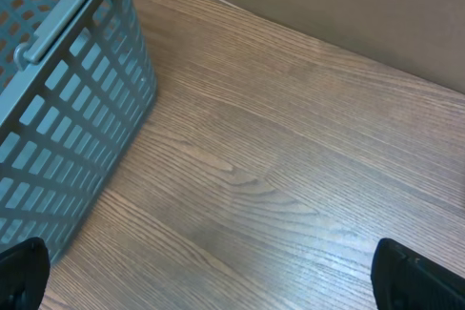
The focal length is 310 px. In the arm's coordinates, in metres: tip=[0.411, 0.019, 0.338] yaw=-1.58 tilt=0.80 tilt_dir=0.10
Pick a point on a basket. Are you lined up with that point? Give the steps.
Basket: at (27, 75)
Where the gripper would land, going straight down: (230, 256)
Offset right in the picture ≈ -0.139 m
Offset up in the picture ≈ 0.123 m
Picture right, in the arm's axes = (cos(yaw), sin(yaw)) = (cos(-1.58), sin(-1.58)) = (-0.009, -1.000)
Picture up, in the arm's axes = (-sin(yaw), cos(yaw)) = (1.000, -0.009)
Move = offset right × picture right + offset up × picture up = -0.139 × (-0.009, -1.000) + 0.123 × (1.000, -0.009) = (0.124, 0.138) m
New position = tip + move = (0.411, 0.019) + (0.124, 0.138) = (0.535, 0.157) m
Length of the move = √(0.124² + 0.138²) = 0.186 m
Lined up (within 0.02 m)? 0.186 ≥ 0.02, so no
